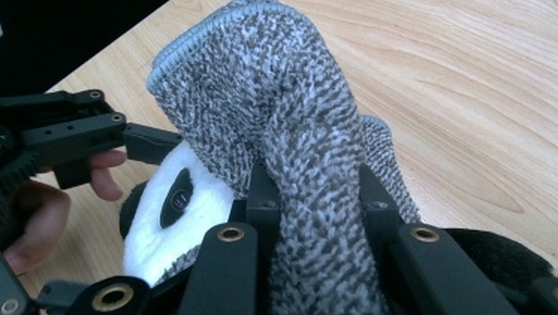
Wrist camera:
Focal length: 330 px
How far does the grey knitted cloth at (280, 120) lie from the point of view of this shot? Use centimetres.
about 8.6 cm
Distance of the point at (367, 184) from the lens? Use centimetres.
about 8.3 cm
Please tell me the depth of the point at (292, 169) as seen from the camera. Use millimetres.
about 79 mm
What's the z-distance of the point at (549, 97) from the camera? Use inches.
about 8.4 in
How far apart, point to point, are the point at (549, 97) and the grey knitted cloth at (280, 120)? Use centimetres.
about 22.3 cm
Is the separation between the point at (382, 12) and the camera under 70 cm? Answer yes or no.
yes
